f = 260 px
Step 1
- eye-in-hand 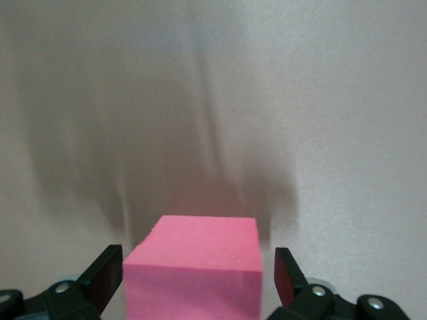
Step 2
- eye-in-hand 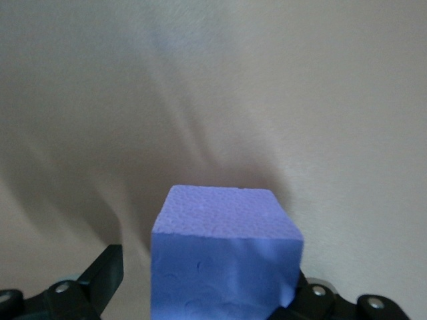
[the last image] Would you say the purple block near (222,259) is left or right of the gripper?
right
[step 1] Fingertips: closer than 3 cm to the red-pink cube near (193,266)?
no
